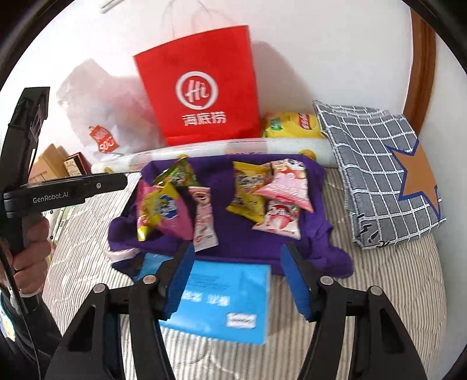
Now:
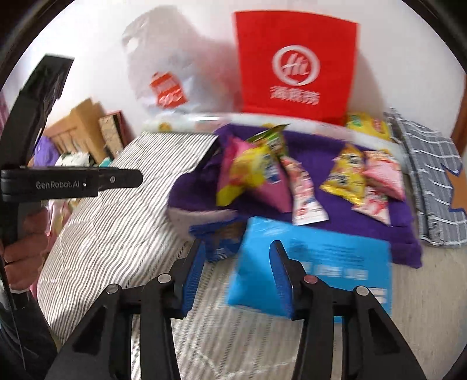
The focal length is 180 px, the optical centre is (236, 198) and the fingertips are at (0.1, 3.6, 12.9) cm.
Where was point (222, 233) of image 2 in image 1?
[134, 265]
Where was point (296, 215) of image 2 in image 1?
[195, 242]
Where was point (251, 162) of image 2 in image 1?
[150, 205]
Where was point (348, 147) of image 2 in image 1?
[237, 169]
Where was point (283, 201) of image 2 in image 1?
[184, 231]
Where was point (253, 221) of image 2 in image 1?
[145, 257]
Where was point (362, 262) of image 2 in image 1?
[224, 289]
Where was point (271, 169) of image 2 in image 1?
[169, 207]
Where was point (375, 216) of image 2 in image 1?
[280, 231]
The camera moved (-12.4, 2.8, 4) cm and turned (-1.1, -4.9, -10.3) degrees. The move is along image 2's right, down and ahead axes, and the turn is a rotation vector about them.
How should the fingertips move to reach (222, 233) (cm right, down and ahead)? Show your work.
Match in image 1: (134, 265)
Lens distortion: too large to triangulate
Depth by eye ≈ 17.6 cm
Right of the camera = (x − centre x) × depth / focal length = (222 − 236) × 17.6 / 180 = -1.4 cm
Down from the camera = (y − centre y) × depth / focal length = (233 − 198) × 17.6 / 180 = 3.4 cm
From the fingertips = (right, down, depth) − fingertips = (-1.4, 3.4, 17.6) − (0.1, 3.6, 12.9) = (-1.5, -0.2, 4.7) cm
Is that point where the fingertips would close? no
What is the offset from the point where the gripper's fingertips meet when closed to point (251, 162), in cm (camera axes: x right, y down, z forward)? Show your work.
Match in image 1: (150, 205)
Lens distortion: too large to triangulate
Depth by eye ≈ 21.3 cm
Right of the camera = (x − centre x) × depth / focal length = (251 − 236) × 21.3 / 180 = 1.8 cm
Down from the camera = (y − centre y) × depth / focal length = (162 − 198) × 21.3 / 180 = -4.3 cm
From the fingertips = (right, down, depth) − fingertips = (1.8, -4.3, 21.3) − (0.1, 3.6, 12.9) = (1.7, -7.9, 8.4) cm
Is that point where the fingertips would close? no
